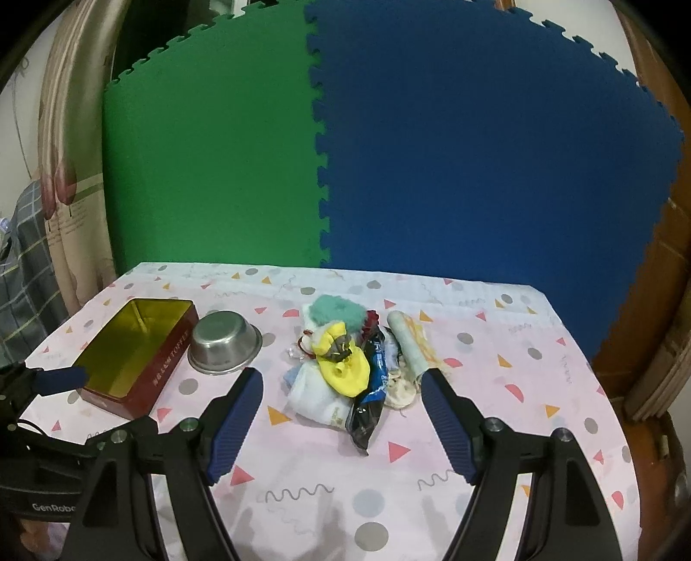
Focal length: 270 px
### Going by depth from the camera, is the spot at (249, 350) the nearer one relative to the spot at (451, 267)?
yes

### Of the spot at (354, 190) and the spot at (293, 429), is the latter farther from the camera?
no

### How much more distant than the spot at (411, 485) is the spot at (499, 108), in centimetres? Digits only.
14.6

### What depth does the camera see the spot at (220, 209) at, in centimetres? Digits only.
60.6

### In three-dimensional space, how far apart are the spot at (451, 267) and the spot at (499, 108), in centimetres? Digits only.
39.3

